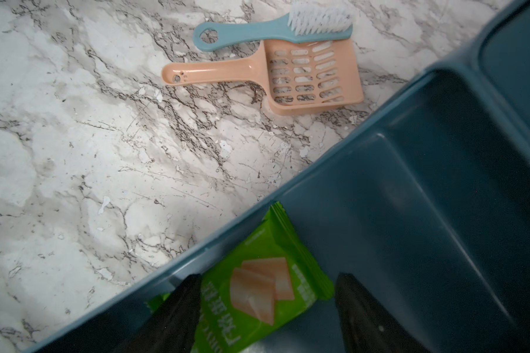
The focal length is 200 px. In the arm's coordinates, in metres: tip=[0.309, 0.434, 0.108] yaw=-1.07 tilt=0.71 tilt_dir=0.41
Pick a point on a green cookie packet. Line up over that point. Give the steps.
Green cookie packet: pixel (256, 293)
Spot straight below the gripper: (265, 286)
Error right in the image ≈ -0.004 m
Error up in the image ≈ -0.003 m
Image right, in the arm's axes = (cos(yaw), sin(yaw)) = (cos(-1.07), sin(-1.07)) = (0.480, -0.877)
Image up, in the arm's axes = (-sin(yaw), cos(yaw)) = (0.877, 0.480)
Move = error right · image right + error up · image up = -0.004 · (0.480, -0.877) + (-0.003) · (0.877, 0.480) = (-0.005, 0.002) m
Goal = tip + move = (0.309, 0.434) + (-0.005, 0.002) = (0.304, 0.436) m
Length of the move = √((-0.005)² + 0.002²) = 0.005 m
Lined up already (within 0.02 m)? 0.005 < 0.02, so yes
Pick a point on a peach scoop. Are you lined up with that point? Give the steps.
Peach scoop: pixel (301, 76)
Spot straight below the gripper: (265, 286)
Error right in the image ≈ 0.047 m
Error up in the image ≈ 0.181 m
Image right, in the arm's axes = (cos(yaw), sin(yaw)) = (cos(-1.07), sin(-1.07)) = (0.480, -0.877)
Image up, in the arm's axes = (-sin(yaw), cos(yaw)) = (0.877, 0.480)
Move = error right · image right + error up · image up = 0.047 · (0.480, -0.877) + 0.181 · (0.877, 0.480) = (0.181, 0.046) m
Goal = tip + move = (0.309, 0.434) + (0.181, 0.046) = (0.490, 0.480) m
Length of the move = √(0.181² + 0.046²) = 0.187 m
Lined up (within 0.02 m)? 0.187 ≥ 0.02, so no
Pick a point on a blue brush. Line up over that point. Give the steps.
Blue brush: pixel (274, 29)
Spot straight below the gripper: (265, 286)
Error right in the image ≈ 0.012 m
Error up in the image ≈ 0.208 m
Image right, in the arm's axes = (cos(yaw), sin(yaw)) = (cos(-1.07), sin(-1.07)) = (0.480, -0.877)
Image up, in the arm's axes = (-sin(yaw), cos(yaw)) = (0.877, 0.480)
Move = error right · image right + error up · image up = 0.012 · (0.480, -0.877) + 0.208 · (0.877, 0.480) = (0.188, 0.089) m
Goal = tip + move = (0.309, 0.434) + (0.188, 0.089) = (0.497, 0.523) m
Length of the move = √(0.188² + 0.089²) = 0.208 m
Lined up already (within 0.02 m)? 0.208 ≥ 0.02, so no
